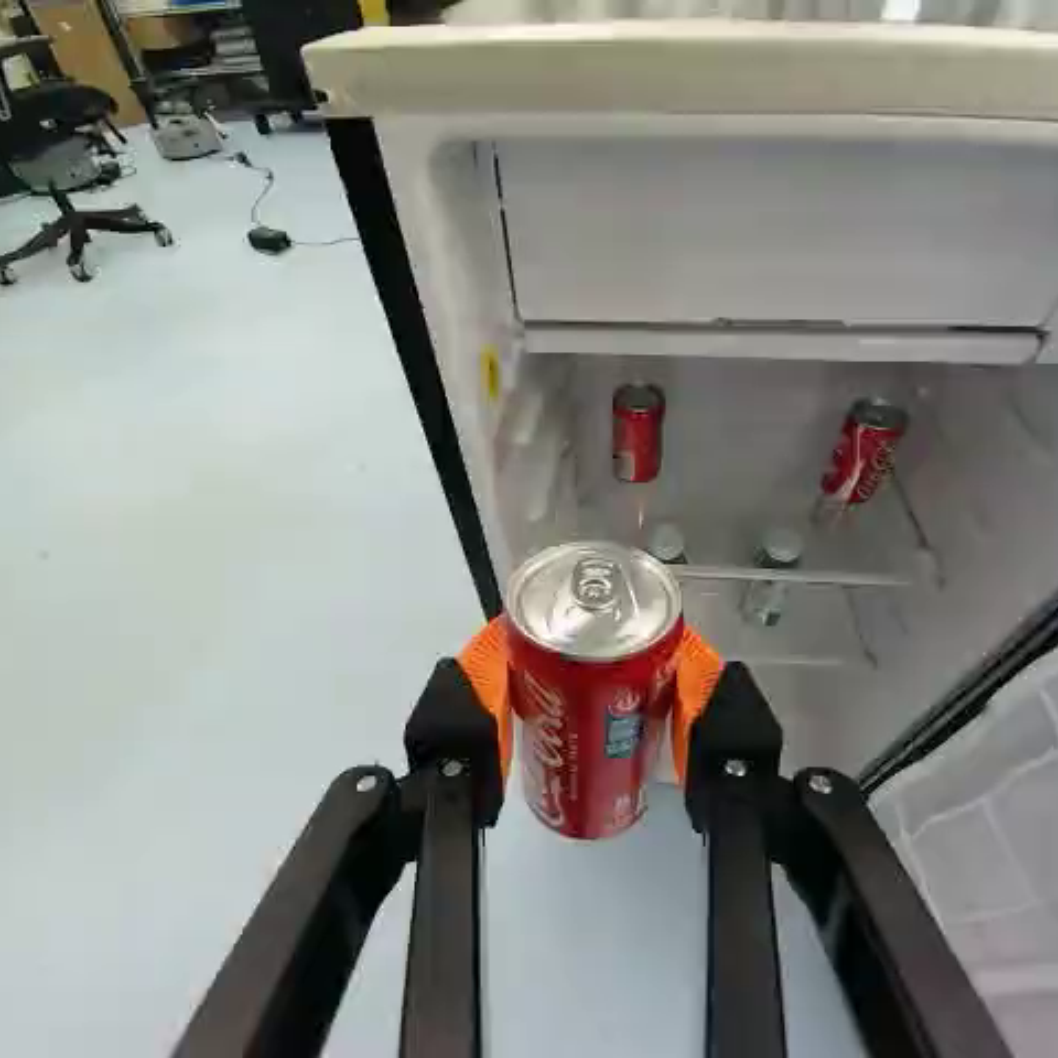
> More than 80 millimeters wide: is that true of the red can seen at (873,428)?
no
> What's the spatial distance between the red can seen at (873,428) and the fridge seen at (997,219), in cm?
roughly 26.7 centimeters
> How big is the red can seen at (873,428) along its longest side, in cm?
roughly 11.6 centimeters
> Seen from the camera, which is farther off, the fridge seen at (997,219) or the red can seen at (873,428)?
the red can
